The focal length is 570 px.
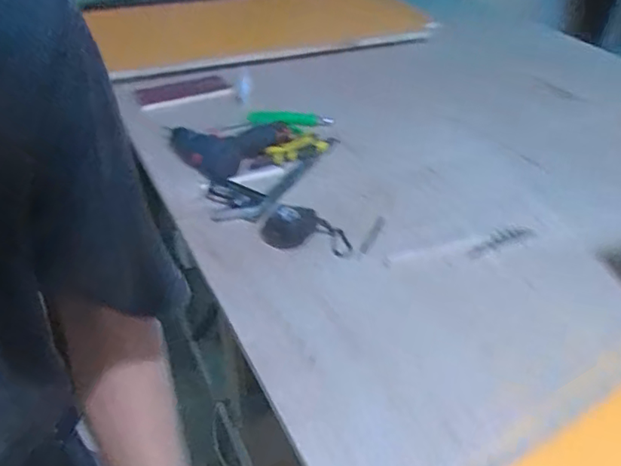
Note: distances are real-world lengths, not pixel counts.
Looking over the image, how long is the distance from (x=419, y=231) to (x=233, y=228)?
0.287 metres

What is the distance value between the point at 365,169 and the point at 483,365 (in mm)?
440

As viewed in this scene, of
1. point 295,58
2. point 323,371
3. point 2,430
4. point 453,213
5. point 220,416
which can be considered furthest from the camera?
point 295,58

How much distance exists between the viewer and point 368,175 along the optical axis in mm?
1000

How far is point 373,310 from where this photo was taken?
0.756 meters

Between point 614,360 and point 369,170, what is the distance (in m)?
0.491

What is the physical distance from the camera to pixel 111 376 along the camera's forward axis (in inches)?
16.11

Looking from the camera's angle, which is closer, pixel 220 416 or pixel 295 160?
pixel 295 160

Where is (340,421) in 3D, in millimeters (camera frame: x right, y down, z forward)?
(32, 202, 615)

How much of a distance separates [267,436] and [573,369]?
69.8 cm

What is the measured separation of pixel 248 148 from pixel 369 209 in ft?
0.883

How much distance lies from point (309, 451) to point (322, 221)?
1.203 ft

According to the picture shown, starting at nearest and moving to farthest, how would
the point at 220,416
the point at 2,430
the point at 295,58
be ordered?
the point at 2,430 < the point at 220,416 < the point at 295,58

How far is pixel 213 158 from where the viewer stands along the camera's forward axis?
1.036m

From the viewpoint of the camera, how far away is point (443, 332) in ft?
2.370

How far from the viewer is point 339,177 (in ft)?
3.278

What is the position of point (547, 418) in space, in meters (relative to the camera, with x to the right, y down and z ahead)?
(0.257, 0.201, 0.622)

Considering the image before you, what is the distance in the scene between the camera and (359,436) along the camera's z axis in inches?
23.67

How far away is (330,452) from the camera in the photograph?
0.582 m

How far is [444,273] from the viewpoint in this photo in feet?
2.635

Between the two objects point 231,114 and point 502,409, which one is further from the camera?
point 231,114

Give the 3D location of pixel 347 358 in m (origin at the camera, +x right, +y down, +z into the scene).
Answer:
(0.045, 0.151, 0.691)

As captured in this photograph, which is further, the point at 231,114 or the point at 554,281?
the point at 231,114
